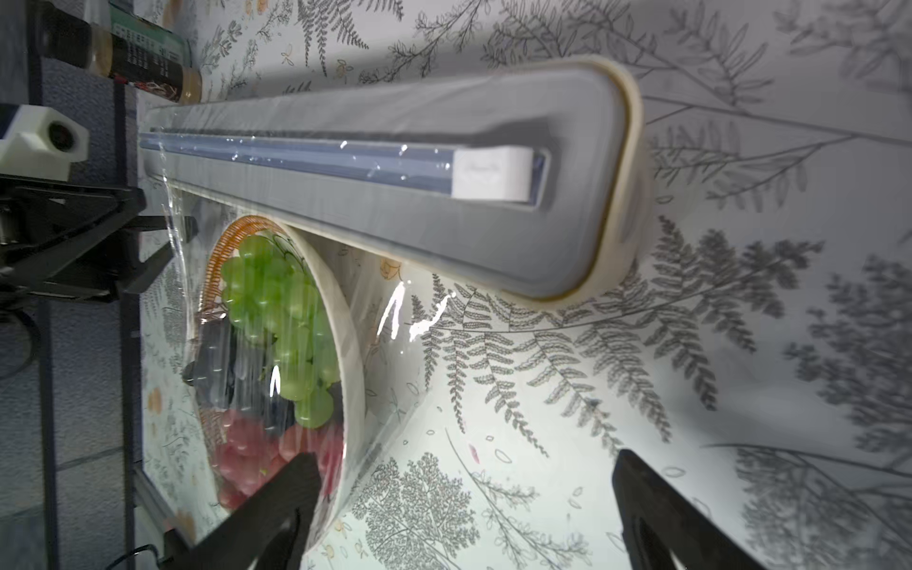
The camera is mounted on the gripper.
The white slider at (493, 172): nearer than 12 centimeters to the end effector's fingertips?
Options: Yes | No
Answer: Yes
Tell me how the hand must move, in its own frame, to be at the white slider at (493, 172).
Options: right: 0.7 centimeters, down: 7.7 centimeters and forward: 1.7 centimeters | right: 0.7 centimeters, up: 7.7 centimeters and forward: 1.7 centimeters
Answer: right: 0.7 centimeters, up: 7.7 centimeters and forward: 1.7 centimeters
